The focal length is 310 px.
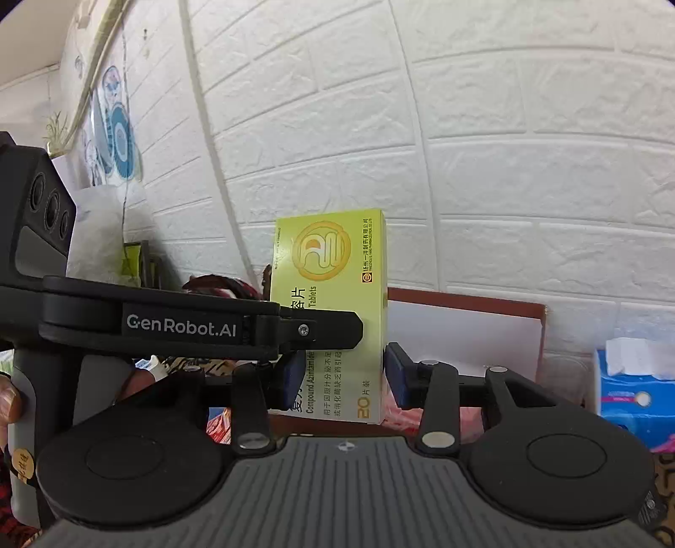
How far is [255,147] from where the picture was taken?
39.1 centimetres

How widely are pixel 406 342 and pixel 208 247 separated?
41.7cm

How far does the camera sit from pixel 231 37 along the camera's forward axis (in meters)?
0.321

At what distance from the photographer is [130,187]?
70.7cm

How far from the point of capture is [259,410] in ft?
0.223

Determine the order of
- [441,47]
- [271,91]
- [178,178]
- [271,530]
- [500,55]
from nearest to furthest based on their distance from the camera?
[271,530] < [500,55] < [441,47] < [271,91] < [178,178]

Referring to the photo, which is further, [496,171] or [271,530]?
[496,171]

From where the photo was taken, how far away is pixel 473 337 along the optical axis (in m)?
0.335

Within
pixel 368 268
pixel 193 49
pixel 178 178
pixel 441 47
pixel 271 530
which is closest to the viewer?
pixel 271 530

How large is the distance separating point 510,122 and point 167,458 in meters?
0.295

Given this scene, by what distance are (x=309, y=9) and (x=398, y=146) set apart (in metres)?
0.193

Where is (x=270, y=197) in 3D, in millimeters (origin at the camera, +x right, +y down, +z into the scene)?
(-106, -105, 420)

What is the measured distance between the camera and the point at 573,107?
7.12 inches

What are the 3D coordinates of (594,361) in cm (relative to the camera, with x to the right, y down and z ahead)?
(25.1, 9.0, 23.8)

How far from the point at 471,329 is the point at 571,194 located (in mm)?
183

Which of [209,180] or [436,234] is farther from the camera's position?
[209,180]

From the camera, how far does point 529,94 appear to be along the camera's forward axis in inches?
7.81

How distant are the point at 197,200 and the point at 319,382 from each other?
0.506m

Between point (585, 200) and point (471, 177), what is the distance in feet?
0.361

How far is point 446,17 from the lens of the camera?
0.198 metres

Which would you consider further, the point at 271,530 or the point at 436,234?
the point at 436,234

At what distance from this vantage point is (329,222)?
156 millimetres

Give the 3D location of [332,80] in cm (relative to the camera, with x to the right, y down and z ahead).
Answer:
(-1.5, -20.3, 28.9)
